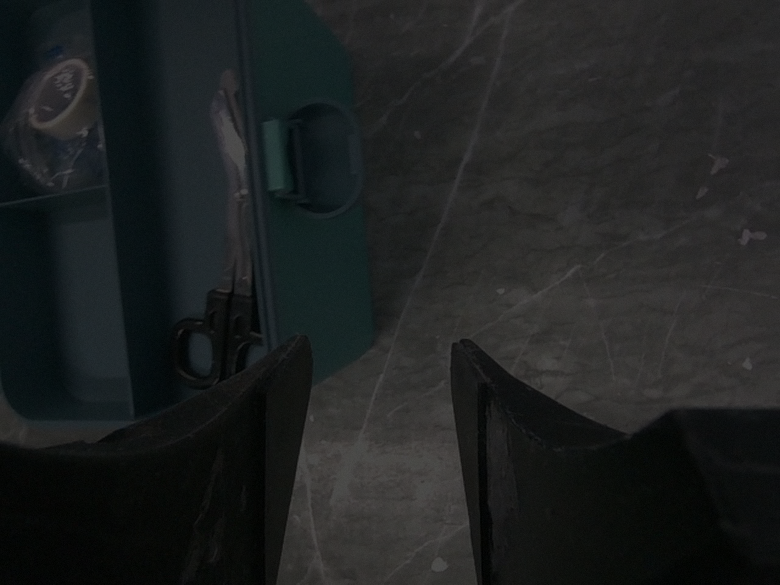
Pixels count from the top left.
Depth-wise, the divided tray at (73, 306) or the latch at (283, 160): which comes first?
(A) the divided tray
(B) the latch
B
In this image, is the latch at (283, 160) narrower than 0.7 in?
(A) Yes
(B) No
B
